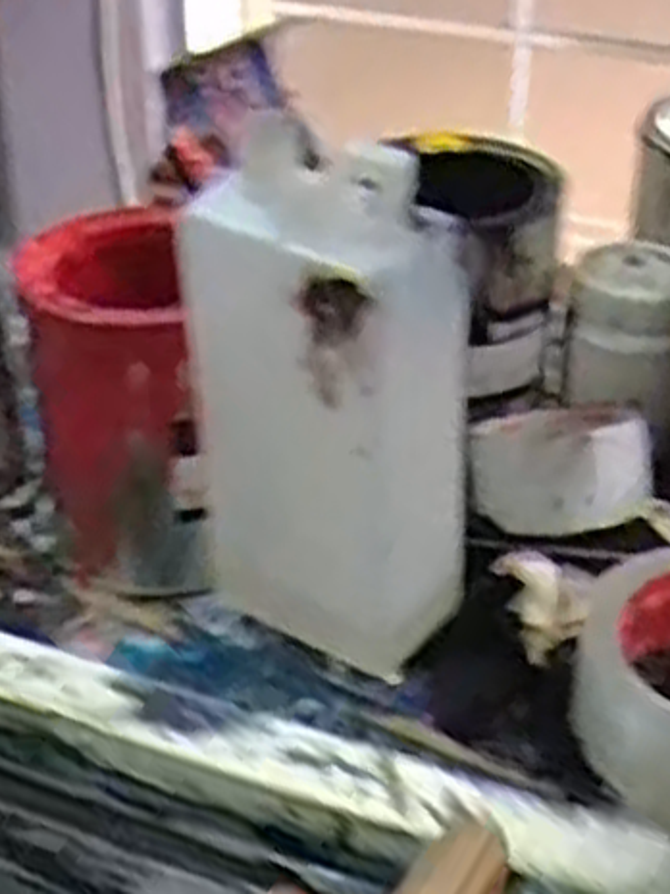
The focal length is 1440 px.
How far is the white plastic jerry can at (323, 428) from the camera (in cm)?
57.7
